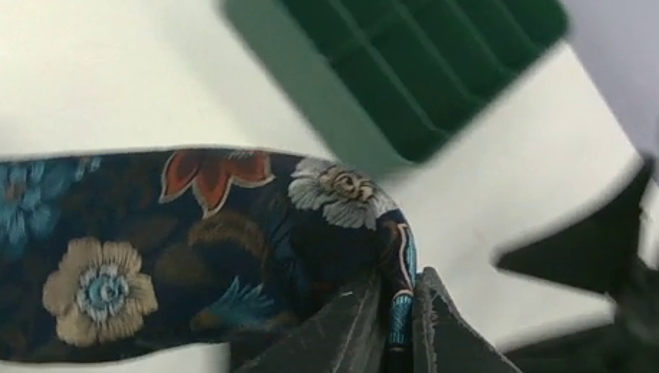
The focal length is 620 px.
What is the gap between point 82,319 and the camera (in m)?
0.166

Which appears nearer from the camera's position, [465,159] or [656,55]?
[465,159]

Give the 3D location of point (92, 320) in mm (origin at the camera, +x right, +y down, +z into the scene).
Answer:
(-58, 34, 165)

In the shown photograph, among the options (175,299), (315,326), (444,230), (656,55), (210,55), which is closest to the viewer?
(315,326)

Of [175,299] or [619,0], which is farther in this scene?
[619,0]

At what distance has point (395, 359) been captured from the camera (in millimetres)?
100

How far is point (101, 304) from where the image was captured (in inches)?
6.46

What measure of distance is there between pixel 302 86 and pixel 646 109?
494mm

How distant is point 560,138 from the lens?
0.707m

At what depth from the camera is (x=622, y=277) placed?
0.354 m

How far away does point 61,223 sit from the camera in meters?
0.172

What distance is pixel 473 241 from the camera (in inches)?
23.82

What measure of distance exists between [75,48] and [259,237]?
40.9 centimetres

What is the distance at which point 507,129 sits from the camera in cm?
67.3

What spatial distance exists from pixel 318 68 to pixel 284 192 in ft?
1.178

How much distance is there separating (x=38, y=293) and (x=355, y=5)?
0.448 metres

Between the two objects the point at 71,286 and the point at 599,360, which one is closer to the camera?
the point at 71,286

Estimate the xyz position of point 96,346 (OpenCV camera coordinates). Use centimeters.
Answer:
(-5.8, 4.0, 16.5)

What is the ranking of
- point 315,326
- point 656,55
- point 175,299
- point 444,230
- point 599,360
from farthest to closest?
point 656,55 → point 444,230 → point 599,360 → point 175,299 → point 315,326

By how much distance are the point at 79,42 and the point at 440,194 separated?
0.332 meters

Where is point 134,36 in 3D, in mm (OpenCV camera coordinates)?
(-152, -118, 525)

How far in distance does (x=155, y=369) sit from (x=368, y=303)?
0.379m

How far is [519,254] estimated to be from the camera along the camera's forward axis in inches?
15.19
